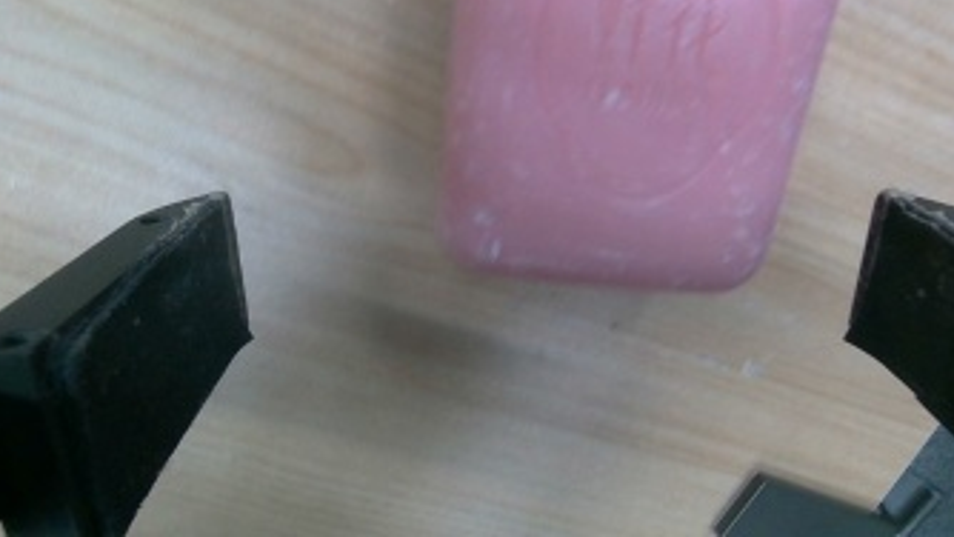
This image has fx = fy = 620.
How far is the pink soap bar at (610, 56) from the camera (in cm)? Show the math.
Actual size ≈ 4.7 cm
Endpoints: (456, 44), (814, 73)
Apparent size = √((814 - 456)² + (73 - 44)²) = 359 px
Depth = focal length · actual size / apparent size = 620 · 4.7 / 359 = 8.1 cm
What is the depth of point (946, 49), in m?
0.112
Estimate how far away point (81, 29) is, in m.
0.097
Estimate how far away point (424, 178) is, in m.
0.111
